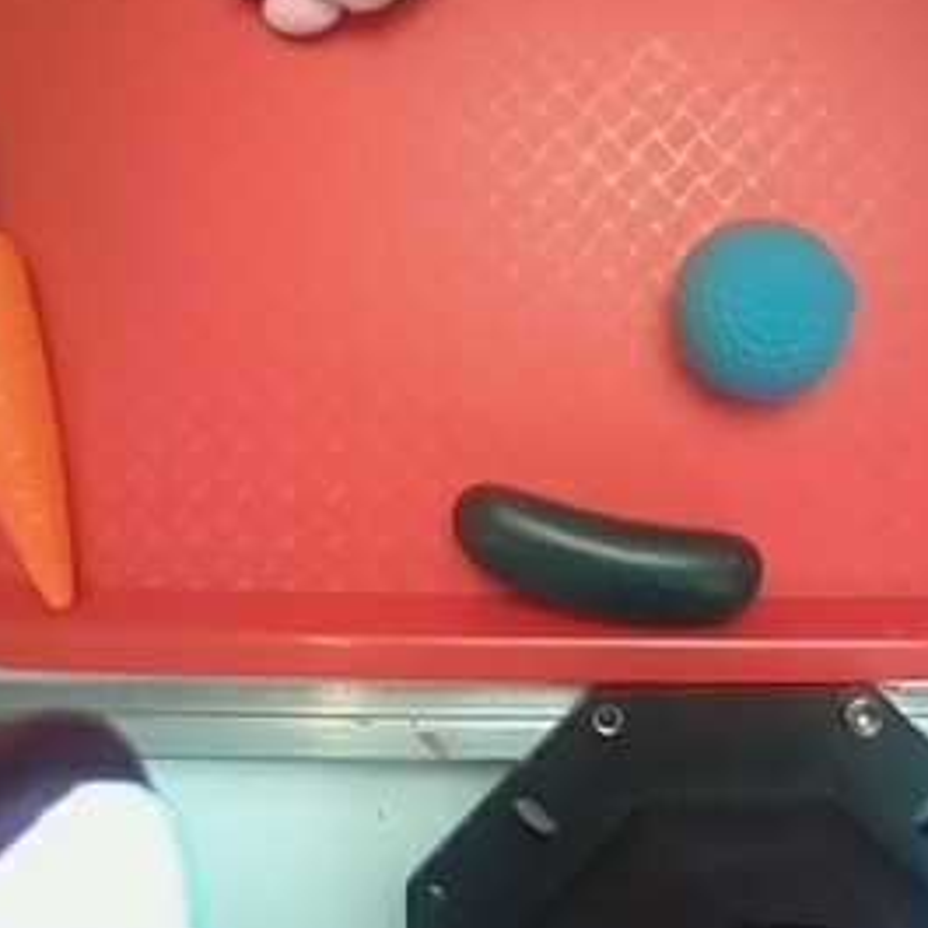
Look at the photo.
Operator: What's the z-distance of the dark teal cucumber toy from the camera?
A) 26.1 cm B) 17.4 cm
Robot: A) 26.1 cm
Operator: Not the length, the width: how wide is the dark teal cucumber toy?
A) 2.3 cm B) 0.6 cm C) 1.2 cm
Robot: A) 2.3 cm
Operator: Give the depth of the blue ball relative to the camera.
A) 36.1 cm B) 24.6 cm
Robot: B) 24.6 cm
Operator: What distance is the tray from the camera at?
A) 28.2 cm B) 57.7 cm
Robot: A) 28.2 cm
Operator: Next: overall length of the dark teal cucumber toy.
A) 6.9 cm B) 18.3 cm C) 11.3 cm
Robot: A) 6.9 cm
